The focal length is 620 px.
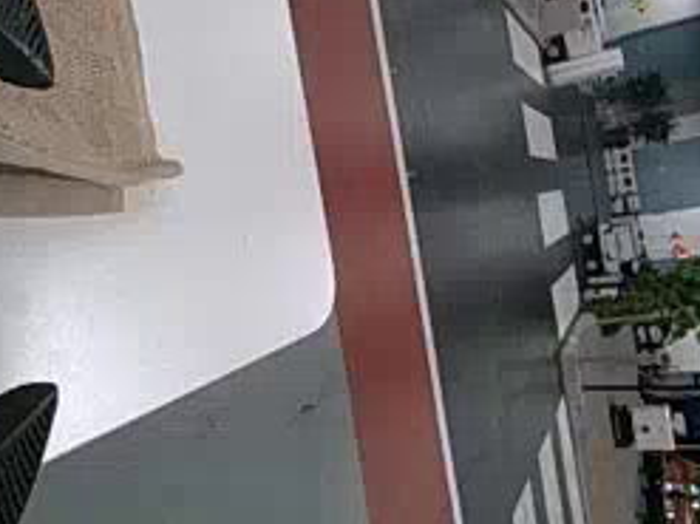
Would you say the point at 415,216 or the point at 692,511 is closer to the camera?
the point at 415,216

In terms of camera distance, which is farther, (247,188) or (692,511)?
(692,511)

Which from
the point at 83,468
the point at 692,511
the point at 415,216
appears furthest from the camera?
the point at 692,511

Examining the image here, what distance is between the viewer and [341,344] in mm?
2224

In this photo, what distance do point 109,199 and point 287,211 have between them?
15.8 cm

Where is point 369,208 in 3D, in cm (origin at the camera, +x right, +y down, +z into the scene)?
(7.6, -22.6, 257.6)

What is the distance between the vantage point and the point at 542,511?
15.410 feet

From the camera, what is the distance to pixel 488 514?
3.529 meters

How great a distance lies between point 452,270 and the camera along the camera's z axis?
3.518 meters

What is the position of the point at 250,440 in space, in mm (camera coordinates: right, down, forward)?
(-273, 484, 1676)

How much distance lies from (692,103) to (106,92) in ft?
49.747

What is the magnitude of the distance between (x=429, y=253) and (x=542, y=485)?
256.3 centimetres

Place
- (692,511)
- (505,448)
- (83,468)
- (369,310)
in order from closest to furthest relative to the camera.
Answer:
(83,468) → (369,310) → (505,448) → (692,511)

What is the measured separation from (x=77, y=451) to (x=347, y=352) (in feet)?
3.889

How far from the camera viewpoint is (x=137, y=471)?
1.309 metres

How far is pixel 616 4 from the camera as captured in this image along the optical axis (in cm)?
1304.6

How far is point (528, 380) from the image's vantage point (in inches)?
192.68

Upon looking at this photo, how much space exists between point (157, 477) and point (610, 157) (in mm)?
14407

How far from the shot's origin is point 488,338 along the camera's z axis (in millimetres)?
4052

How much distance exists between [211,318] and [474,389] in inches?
136.30

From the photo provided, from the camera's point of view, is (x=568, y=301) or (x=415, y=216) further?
(x=568, y=301)

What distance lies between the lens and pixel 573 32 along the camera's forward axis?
8.266 meters

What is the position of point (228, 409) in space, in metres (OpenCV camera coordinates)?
(-0.322, 0.384, 1.606)
